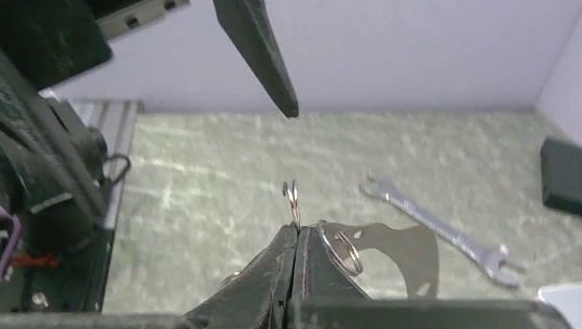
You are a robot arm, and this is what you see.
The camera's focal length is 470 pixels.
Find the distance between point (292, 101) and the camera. 197 mm
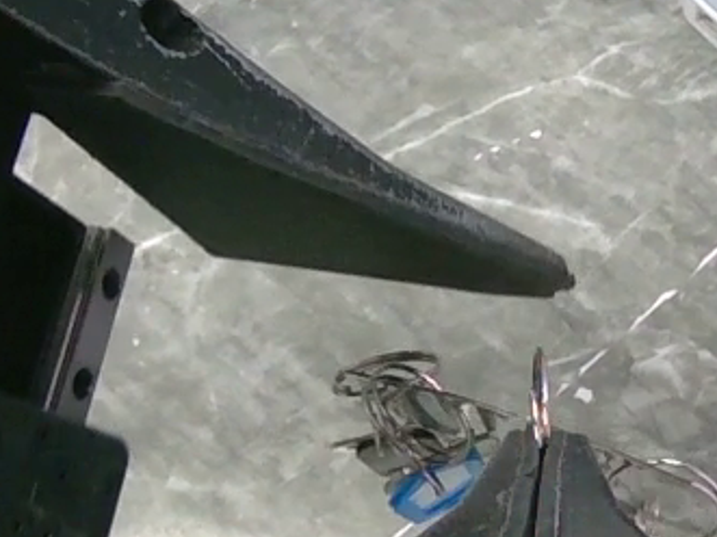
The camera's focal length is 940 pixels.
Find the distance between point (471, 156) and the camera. 453 mm
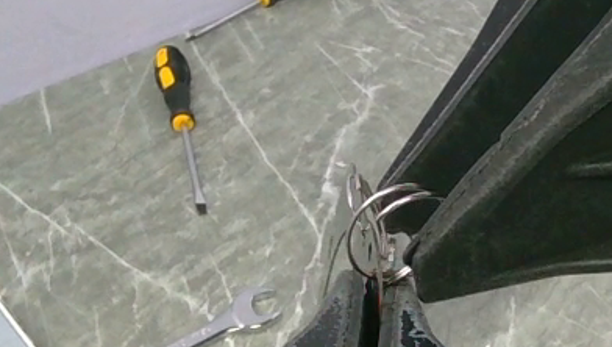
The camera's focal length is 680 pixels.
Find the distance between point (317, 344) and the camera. 102 mm
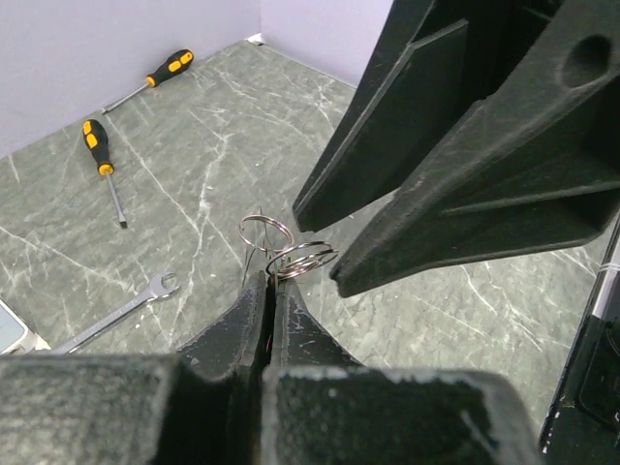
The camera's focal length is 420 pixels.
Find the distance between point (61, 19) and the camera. 535 mm
